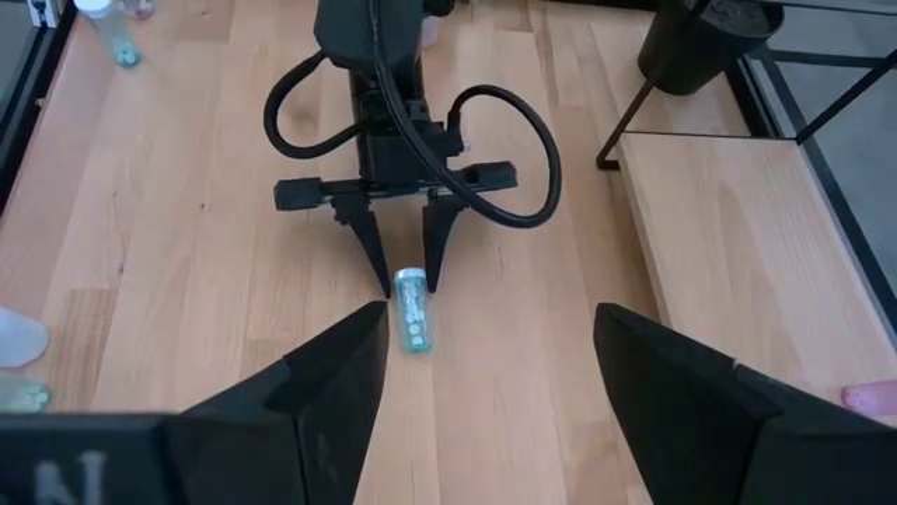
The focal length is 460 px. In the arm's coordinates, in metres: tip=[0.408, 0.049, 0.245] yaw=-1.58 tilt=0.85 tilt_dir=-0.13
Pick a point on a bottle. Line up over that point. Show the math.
Bottle: pixel (409, 275)
Where the gripper would land: (416, 435)
Gap right in the image ≈ -0.011 m
Gap up in the image ≈ 0.114 m
Image right, in the arm's axes = (cos(yaw), sin(yaw)) = (cos(-1.58), sin(-1.58)) = (-0.009, -1.000)
Image up, in the arm's axes = (-sin(yaw), cos(yaw)) = (1.000, -0.009)
Move = gap right × image right + gap up × image up = -0.011 × (-0.009, -1.000) + 0.114 × (1.000, -0.009) = (0.114, 0.010) m
Target = tip + move = (0.408, 0.049) + (0.114, 0.010) = (0.522, 0.059) m
Distance to move = √(0.114² + 0.010²) = 0.114 m
Already lined up (within 0.02 m)? 0.114 ≥ 0.02, so no
